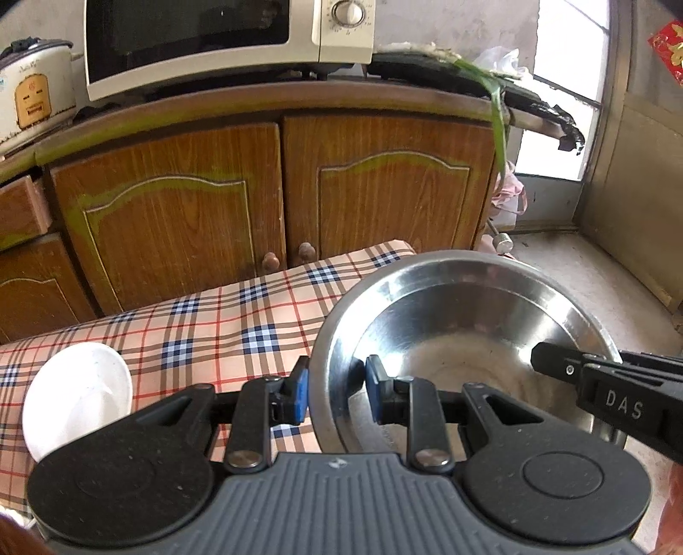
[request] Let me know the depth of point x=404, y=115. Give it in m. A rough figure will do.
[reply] 0.42
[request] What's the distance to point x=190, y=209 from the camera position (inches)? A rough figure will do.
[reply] 17
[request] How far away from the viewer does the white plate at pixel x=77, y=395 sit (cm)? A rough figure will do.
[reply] 25
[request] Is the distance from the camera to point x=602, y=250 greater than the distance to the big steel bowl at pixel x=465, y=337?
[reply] yes
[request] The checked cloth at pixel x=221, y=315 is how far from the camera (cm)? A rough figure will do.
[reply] 40
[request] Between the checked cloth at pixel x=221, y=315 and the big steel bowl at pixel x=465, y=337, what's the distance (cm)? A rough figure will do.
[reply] 32
